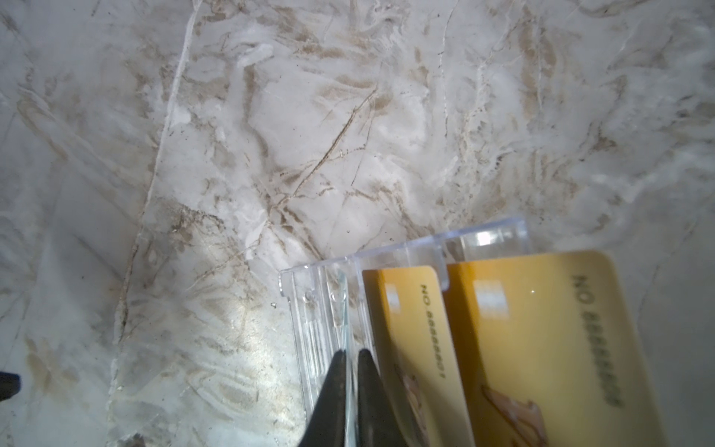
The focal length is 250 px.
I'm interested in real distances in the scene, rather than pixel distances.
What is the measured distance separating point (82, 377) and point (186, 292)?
9.8 cm

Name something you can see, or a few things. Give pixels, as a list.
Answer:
- clear acrylic tiered rack (306, 301)

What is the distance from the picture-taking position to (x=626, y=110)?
0.506 ft

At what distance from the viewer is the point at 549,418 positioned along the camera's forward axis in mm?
62

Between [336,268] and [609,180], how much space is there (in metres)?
0.175

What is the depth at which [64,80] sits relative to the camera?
0.212 m

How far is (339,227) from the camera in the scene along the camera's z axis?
169 mm

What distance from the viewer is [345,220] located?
16.9 centimetres

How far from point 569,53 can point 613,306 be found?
0.184 meters

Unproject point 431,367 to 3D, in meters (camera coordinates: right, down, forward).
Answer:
(0.024, 0.042, 0.077)

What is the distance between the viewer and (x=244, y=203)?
0.180m

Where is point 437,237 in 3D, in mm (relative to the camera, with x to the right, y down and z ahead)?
(53, 9, 158)

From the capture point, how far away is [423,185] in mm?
165

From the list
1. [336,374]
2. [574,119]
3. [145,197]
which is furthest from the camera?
[145,197]

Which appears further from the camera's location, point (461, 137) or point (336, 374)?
point (461, 137)

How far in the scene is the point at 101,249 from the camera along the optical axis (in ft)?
0.626

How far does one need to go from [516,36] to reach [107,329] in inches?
13.62

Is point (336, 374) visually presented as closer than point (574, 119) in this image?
Yes
